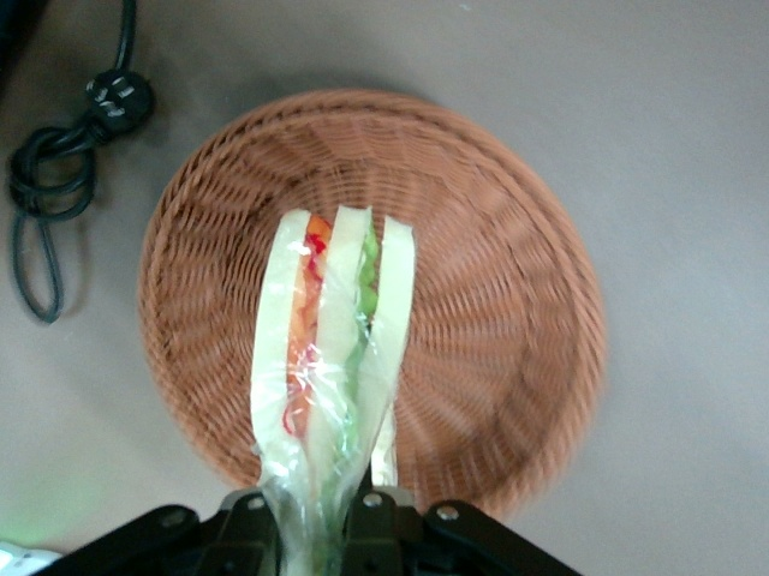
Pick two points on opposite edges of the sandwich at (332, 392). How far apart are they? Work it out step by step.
Actual span ≈ 4.9 cm
Edge pixels: (250, 379), (392, 402)
Apparent span = √((392 − 250)² + (402 − 379)²) = 144 px
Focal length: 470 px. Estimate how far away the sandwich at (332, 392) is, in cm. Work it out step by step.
Distance from the camera = focal length × actual span / apparent span = 470 × 4.9 / 144 = 16.0 cm
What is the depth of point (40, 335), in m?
0.403
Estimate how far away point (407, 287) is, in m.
0.182
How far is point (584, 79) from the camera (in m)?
0.265
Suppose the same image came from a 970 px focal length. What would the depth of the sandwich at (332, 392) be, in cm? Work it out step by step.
Distance from the camera = focal length × actual span / apparent span = 970 × 4.9 / 144 = 33.0 cm
